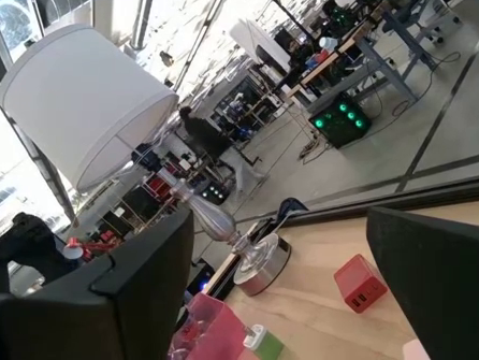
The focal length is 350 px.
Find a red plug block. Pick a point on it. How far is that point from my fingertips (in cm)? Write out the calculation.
Where the fingertips would meet: at (287, 224), depth ≈ 10.9 cm
Red plug block: at (362, 286), depth ≈ 39.1 cm
Forward = object depth - fingertip depth = 39.1 - 10.9 = 28.2 cm
Right of the fingertips ≈ 11.2 cm
Down from the fingertips ≈ 11.8 cm
Distance = √(forward² + right² + down²) = √(28.2² + 11.2² + 11.8²) = 32.6 cm
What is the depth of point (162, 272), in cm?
7.8
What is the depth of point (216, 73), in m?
4.871
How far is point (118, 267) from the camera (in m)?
0.067
